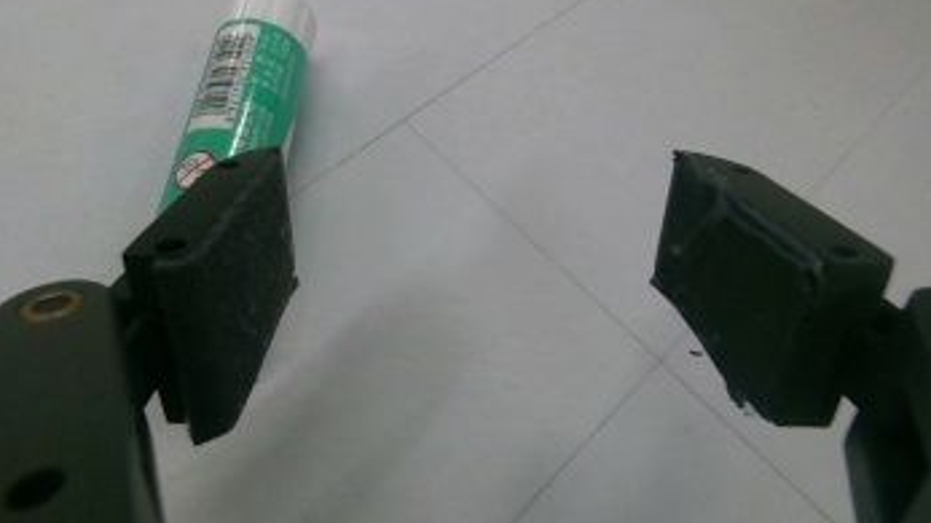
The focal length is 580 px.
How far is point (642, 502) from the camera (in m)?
0.12
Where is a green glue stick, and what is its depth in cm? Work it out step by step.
Location: (245, 103)
Edges: (199, 91), (294, 122)
Size in pixels = √((294 − 199)² + (122 − 91)²) = 100 px
Physical size ≈ 2.3 cm
Depth = focal length × physical size ÷ size in pixels = 580 × 2.3 ÷ 100 = 13.3 cm
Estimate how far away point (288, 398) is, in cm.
12.9
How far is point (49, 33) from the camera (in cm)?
17.2
